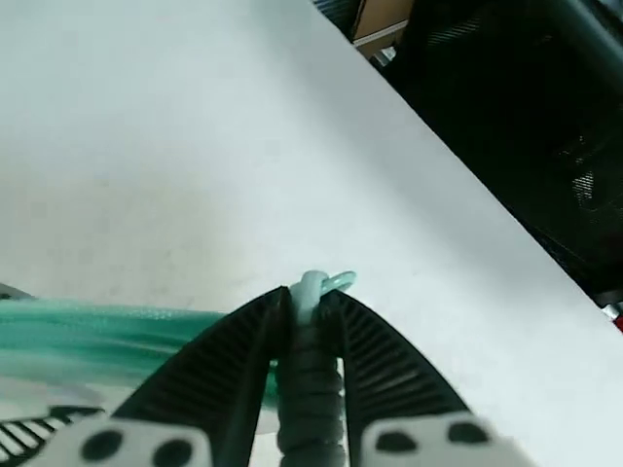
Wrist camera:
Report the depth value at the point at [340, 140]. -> 0.375 m
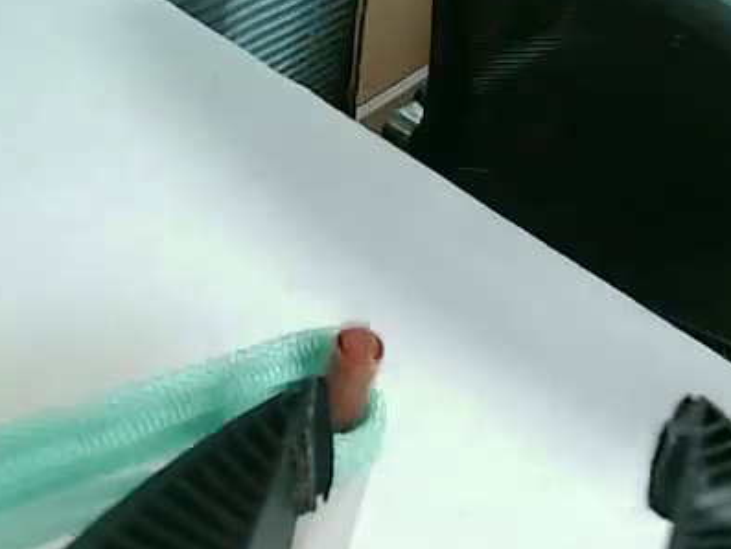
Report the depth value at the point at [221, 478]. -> 0.107 m
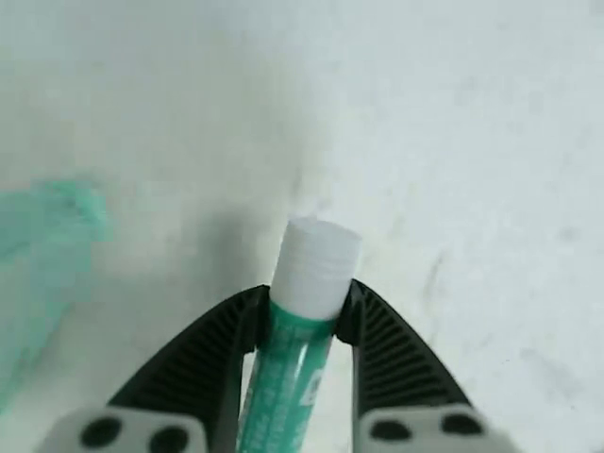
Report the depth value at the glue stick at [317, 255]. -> 0.120 m
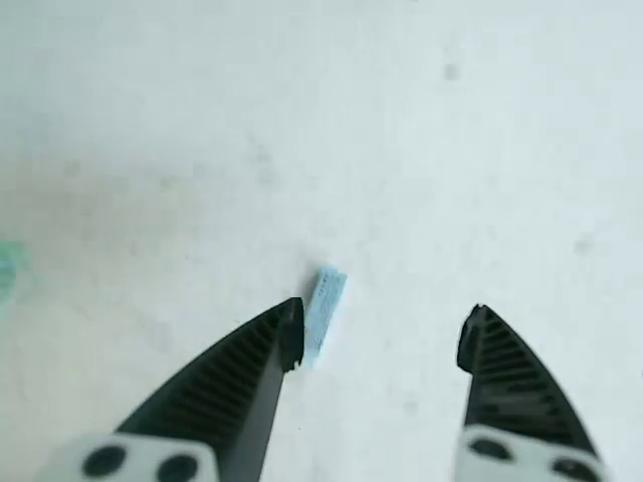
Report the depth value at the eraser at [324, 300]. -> 0.280 m
